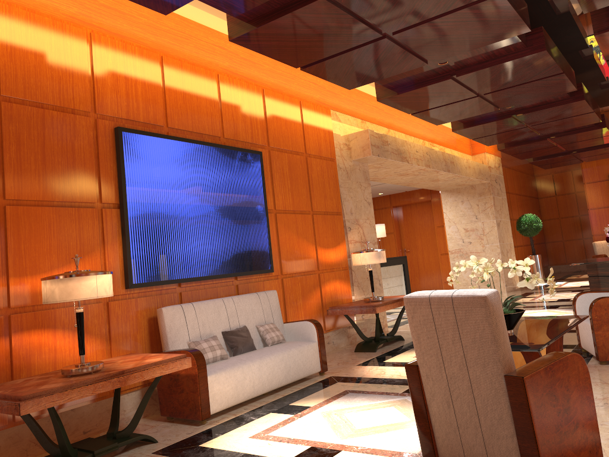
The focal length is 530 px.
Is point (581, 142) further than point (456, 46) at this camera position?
Yes

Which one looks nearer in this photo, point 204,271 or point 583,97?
point 204,271

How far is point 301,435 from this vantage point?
368 cm

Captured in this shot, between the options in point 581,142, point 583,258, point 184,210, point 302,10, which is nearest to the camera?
point 302,10

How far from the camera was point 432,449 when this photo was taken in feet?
9.33

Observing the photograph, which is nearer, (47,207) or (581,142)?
(47,207)

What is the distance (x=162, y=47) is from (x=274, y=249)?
2.59 meters

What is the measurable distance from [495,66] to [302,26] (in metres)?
2.79

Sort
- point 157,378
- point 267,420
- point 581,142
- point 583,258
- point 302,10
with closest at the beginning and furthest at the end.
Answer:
1. point 157,378
2. point 267,420
3. point 302,10
4. point 581,142
5. point 583,258

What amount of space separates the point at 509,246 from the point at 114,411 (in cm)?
1184

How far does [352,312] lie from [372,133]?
302cm

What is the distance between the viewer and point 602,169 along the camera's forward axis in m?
15.8

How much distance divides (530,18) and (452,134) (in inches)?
208

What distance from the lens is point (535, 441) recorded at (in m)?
2.34

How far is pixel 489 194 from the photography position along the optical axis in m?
13.1

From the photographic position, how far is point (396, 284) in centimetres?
1245

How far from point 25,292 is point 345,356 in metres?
3.90

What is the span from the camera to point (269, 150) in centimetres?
661

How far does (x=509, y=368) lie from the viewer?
2450 millimetres

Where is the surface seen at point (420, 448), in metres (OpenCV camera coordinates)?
(0.70, 1.46, 3.18)

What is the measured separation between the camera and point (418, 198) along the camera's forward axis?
51.2 feet

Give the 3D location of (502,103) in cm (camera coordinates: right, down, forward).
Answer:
(300, -158, 798)

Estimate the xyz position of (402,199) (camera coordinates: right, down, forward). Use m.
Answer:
(2.97, -0.25, 15.91)
